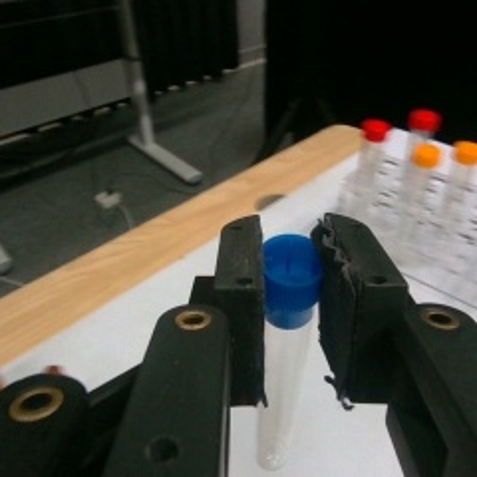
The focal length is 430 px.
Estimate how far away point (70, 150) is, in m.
1.913
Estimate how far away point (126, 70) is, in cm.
168.7
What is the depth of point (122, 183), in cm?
168.3
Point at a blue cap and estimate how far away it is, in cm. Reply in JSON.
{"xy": [293, 261], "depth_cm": 9.6}
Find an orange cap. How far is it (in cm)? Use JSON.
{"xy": [468, 154], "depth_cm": 33.5}
